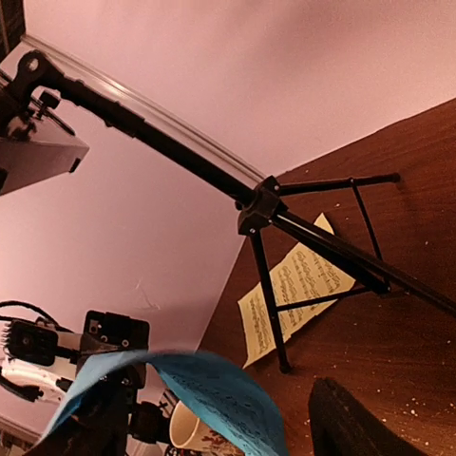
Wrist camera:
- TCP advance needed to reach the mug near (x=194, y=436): 182mm.
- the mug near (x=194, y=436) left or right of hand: Left.
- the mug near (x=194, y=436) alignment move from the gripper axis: Left 28mm, down 349mm.
